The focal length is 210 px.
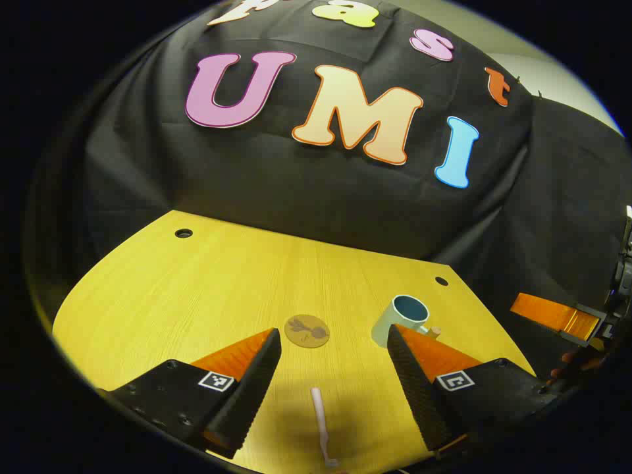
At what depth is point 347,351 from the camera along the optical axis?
337 mm

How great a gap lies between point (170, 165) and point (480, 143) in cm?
107.4

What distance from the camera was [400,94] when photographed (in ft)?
1.459

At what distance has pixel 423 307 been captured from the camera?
329mm

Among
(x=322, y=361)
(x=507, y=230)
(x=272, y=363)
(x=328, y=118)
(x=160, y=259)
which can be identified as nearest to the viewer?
(x=272, y=363)

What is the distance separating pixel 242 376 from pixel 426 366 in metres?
0.090

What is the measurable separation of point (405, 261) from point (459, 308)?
0.295 m

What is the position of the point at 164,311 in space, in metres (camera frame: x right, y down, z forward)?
(-0.294, 0.155, 0.300)

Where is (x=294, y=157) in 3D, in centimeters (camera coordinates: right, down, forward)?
(-6.4, -25.4, 55.6)

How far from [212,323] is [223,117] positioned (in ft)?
1.887

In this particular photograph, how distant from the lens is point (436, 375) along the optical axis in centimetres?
6.5

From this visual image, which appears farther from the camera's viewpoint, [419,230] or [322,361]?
[419,230]

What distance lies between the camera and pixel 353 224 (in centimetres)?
68.8

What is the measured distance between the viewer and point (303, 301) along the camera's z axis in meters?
0.441

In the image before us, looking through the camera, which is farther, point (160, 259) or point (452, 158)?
point (452, 158)

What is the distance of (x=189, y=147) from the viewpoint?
1.644ft

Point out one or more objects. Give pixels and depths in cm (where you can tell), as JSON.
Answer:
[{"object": "toothbrush", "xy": [321, 424]}, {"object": "desktop", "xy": [191, 289], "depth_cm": 37.5}, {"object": "cup", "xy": [400, 320]}, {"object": "coaster", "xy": [307, 330], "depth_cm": 36.5}]

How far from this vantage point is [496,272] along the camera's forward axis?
0.622 metres
